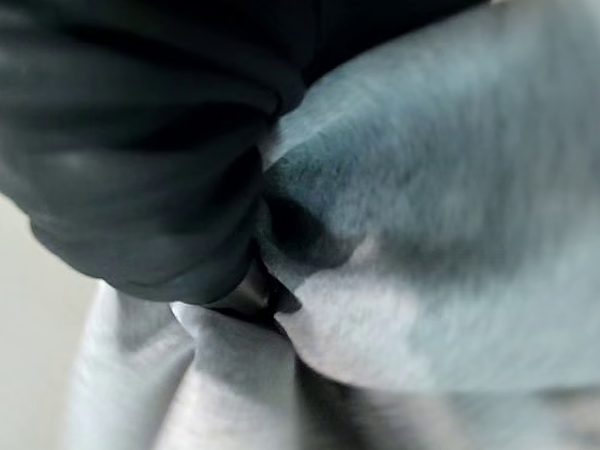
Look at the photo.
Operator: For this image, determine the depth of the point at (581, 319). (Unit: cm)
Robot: 10.3 cm
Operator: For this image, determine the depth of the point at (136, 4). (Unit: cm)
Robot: 4.3 cm
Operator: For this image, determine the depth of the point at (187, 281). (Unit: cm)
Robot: 7.3 cm
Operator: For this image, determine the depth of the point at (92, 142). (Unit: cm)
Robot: 5.0 cm
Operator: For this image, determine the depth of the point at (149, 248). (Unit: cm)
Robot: 6.9 cm
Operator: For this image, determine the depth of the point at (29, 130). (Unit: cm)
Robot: 4.8 cm
